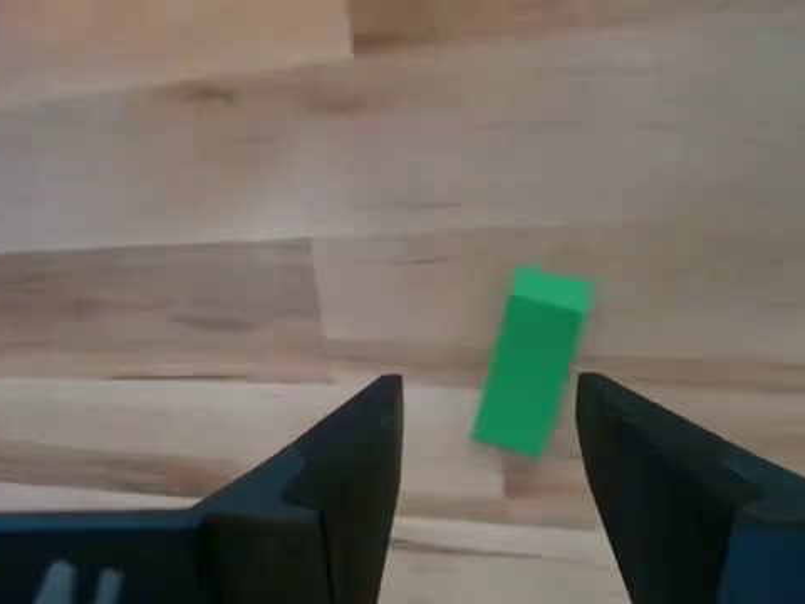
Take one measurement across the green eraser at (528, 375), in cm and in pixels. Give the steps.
True span ≈ 5.0 cm
Opposite edges: (509, 450), (555, 274)
Span in pixels = √((555 - 509)² + (450 - 274)²) = 182 px
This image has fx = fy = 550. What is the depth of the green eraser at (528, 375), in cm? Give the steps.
Depth = focal length · true span / span in pixels = 550 · 5.0 / 182 = 15.1 cm
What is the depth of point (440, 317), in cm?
14.9
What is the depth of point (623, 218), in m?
0.131
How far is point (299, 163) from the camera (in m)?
0.146
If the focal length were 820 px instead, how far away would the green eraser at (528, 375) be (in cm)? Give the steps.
Depth = focal length · true span / span in pixels = 820 · 5.0 / 182 = 22.5 cm
